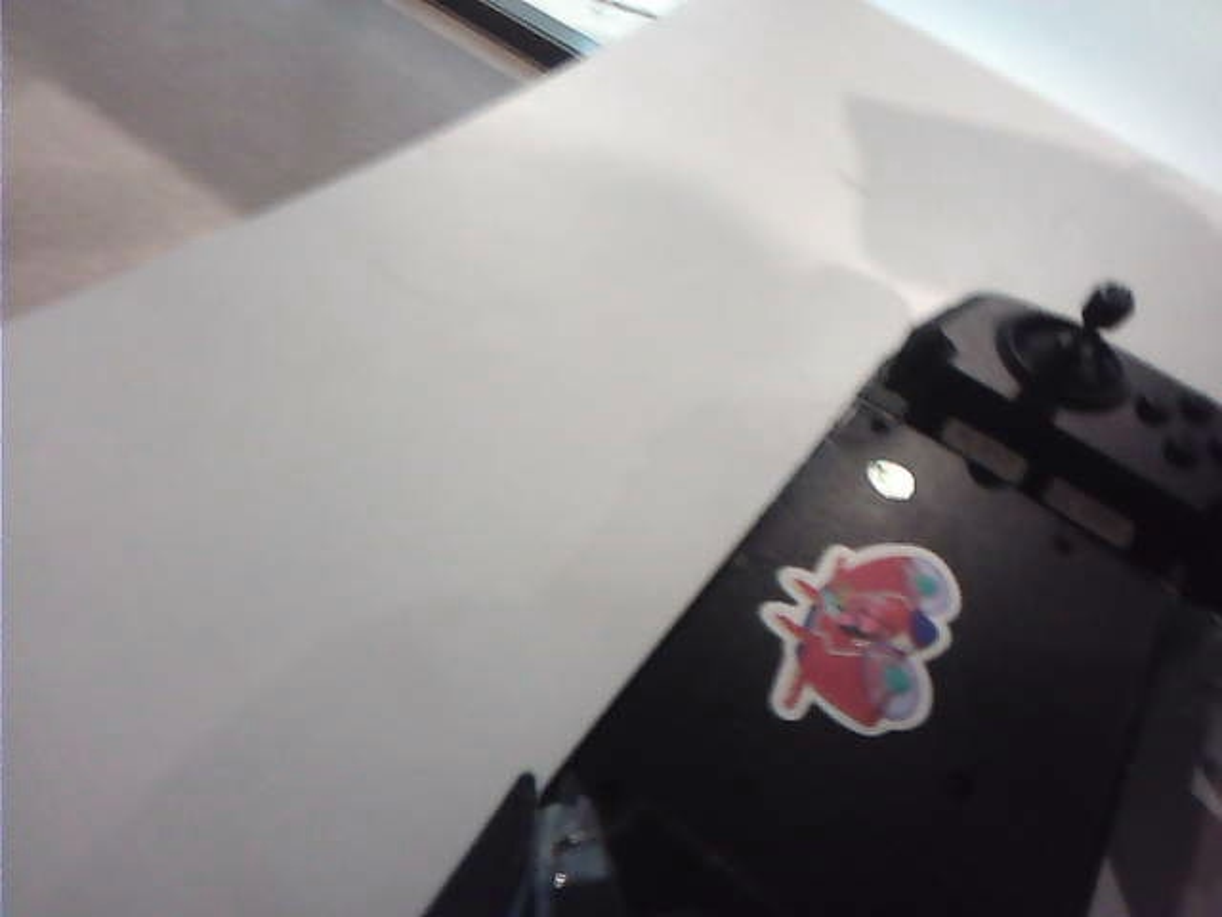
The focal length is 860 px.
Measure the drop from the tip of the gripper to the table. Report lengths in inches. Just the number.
2.5

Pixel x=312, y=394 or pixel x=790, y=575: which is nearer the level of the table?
pixel x=312, y=394

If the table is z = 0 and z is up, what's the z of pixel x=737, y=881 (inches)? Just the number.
1.2

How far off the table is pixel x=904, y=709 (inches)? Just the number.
1.2

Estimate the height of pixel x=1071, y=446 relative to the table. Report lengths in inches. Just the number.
1.5

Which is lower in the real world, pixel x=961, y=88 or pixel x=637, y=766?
pixel x=961, y=88

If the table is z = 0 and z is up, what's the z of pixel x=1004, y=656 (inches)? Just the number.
1.1

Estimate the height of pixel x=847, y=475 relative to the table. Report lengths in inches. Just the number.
1.1

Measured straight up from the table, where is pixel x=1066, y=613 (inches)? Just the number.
1.1

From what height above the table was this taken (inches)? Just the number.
6.3

